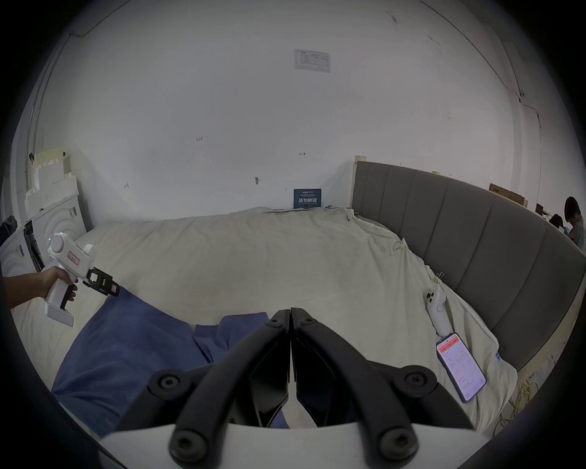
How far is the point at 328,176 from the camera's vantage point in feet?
3.395

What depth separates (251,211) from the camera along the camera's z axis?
98.8cm

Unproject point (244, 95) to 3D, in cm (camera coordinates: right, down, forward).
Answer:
(-27.7, -79.1, 75.4)

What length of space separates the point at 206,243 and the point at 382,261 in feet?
2.061

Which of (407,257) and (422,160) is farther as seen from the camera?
(422,160)

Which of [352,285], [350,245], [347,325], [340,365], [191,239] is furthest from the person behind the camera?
[191,239]

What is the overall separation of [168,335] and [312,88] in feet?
4.101

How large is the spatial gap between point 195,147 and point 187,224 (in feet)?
1.520

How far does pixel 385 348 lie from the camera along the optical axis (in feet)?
0.839

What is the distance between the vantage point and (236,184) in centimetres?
97.5

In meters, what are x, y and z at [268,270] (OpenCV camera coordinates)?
(-0.069, 0.100, 0.477)

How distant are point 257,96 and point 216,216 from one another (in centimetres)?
74.0

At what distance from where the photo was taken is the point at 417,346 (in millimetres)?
243

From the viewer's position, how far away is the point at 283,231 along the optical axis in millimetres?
710

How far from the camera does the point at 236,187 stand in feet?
3.224

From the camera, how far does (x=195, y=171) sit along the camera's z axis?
89.6cm

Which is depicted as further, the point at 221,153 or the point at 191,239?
the point at 221,153

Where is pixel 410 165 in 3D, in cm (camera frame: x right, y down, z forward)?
(88.9, -52.8, 106.1)

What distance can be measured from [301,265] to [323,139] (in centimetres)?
80.4

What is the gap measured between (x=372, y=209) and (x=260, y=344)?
829 mm

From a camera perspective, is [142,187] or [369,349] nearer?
[369,349]

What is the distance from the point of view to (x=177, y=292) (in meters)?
0.376

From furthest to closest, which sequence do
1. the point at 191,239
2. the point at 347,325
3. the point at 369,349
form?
the point at 191,239
the point at 347,325
the point at 369,349
